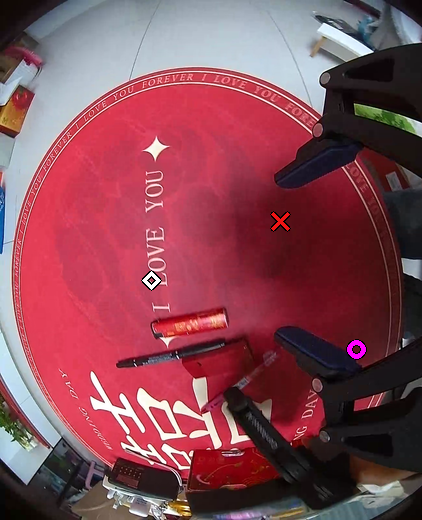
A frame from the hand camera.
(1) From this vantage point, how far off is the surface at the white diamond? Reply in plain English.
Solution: Judging by eye, the surface at the white diamond is 190 millimetres from the camera.
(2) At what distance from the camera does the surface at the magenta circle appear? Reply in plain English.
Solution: From where the picture was taken, the surface at the magenta circle is about 193 millimetres away.
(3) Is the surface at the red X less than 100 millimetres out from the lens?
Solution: no
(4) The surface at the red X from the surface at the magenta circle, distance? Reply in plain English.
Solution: Taking depth into account, the surface at the red X and the surface at the magenta circle are 192 millimetres apart.
